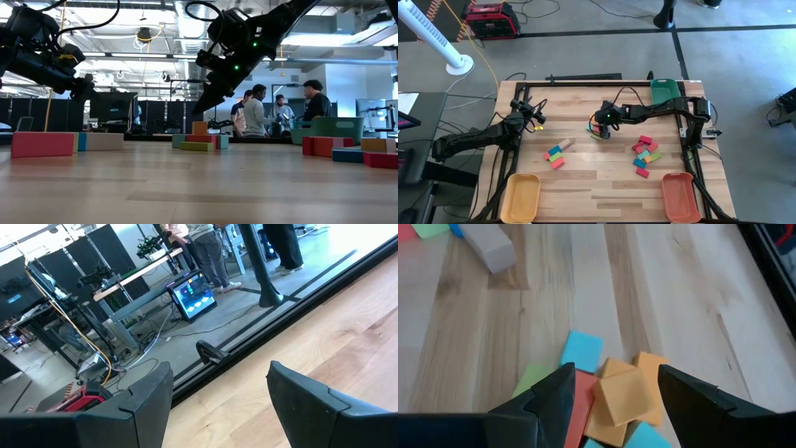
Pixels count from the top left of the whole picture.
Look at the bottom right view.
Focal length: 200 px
the orange block near (x=623, y=396) alignment move from the tool axis: 0 cm to the right, 2 cm down
finger-to-teal-blue block near (x=582, y=350) gap: 6 cm
